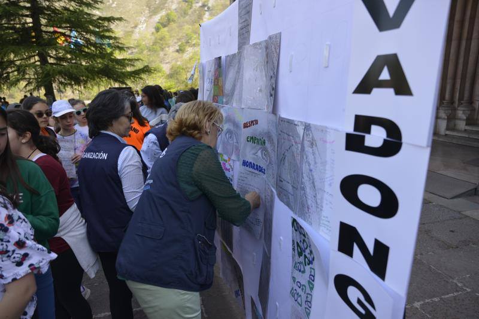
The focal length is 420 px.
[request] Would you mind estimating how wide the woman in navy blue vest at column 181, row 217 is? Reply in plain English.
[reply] I'd say 43 cm.
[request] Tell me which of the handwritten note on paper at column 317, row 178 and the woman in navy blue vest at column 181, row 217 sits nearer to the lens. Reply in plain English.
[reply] I'd say the handwritten note on paper.
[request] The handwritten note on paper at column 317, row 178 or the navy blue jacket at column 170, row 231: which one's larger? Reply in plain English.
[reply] The navy blue jacket comes out bigger.
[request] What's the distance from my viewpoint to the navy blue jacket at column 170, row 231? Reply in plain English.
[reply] 172 cm from the camera.
